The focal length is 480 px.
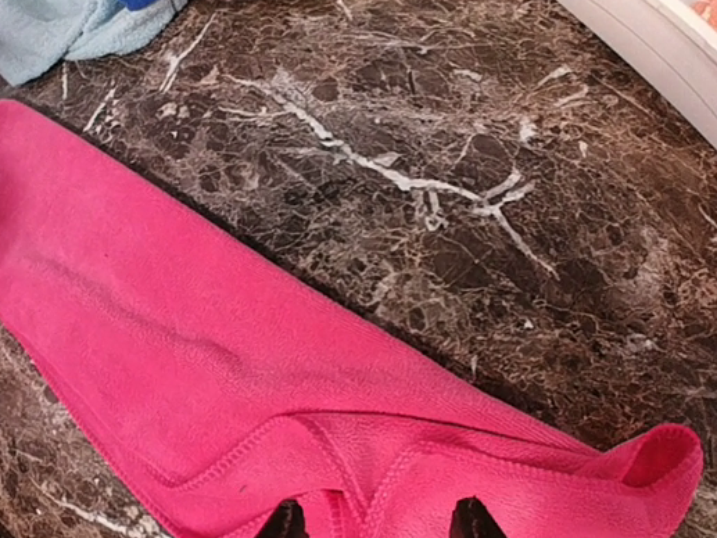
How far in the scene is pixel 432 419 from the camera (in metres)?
0.191

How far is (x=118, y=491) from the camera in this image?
23.5 cm

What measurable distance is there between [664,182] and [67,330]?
35.4 centimetres

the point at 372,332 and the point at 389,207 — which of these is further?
the point at 389,207

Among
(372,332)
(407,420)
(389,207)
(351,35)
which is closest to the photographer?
(407,420)

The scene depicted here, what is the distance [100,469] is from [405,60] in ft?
0.990

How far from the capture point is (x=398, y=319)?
8.76 inches

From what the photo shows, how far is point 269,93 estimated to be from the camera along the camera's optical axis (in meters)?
0.269

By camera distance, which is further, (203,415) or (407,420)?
(203,415)

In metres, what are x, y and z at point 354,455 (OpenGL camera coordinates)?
(-0.002, -0.076, -0.184)

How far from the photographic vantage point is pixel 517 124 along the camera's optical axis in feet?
0.756

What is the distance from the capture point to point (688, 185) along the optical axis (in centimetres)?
20.2

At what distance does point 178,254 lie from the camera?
0.250 metres

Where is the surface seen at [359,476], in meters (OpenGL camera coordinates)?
(0.000, -0.085, -0.182)

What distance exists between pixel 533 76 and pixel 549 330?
0.452 feet

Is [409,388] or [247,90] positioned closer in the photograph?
[409,388]

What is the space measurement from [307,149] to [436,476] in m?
0.178

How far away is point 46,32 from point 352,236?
33.3 centimetres

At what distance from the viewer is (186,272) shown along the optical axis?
9.69 inches

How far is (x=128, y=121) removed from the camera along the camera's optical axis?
29.4 cm

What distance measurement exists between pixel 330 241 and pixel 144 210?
0.386 feet

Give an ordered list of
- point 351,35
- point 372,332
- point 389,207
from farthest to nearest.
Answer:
1. point 351,35
2. point 389,207
3. point 372,332

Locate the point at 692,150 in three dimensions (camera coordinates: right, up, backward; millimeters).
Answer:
(178, 65, -205)
